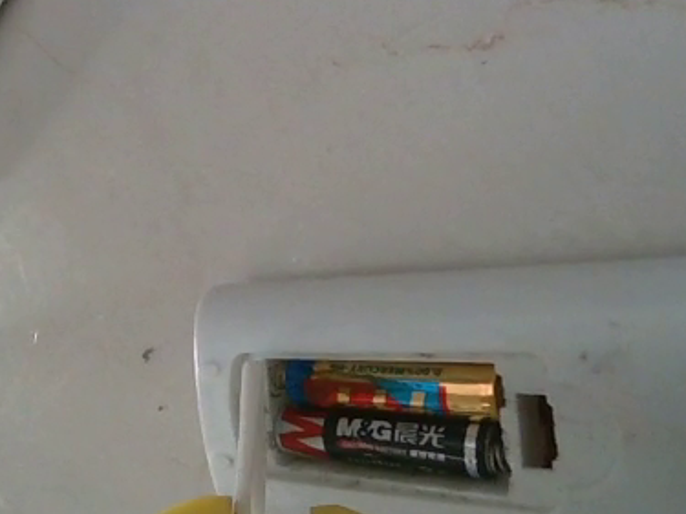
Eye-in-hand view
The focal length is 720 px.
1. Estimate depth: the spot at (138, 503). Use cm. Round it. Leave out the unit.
19
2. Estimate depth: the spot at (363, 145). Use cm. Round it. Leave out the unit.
14
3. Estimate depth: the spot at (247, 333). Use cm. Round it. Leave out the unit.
14
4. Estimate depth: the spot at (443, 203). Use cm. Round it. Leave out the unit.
14
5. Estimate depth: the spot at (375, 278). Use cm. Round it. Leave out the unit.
13
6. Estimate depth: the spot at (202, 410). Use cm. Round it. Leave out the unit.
14
